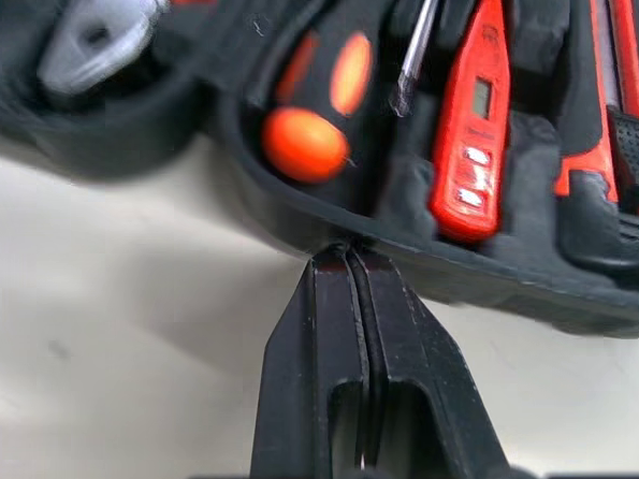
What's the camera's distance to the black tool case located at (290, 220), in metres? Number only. 0.10
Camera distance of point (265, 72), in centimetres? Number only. 10
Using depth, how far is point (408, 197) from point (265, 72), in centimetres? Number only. 5
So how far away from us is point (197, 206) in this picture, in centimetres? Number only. 11
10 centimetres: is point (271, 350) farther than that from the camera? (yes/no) no
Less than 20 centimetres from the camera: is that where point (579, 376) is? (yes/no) yes
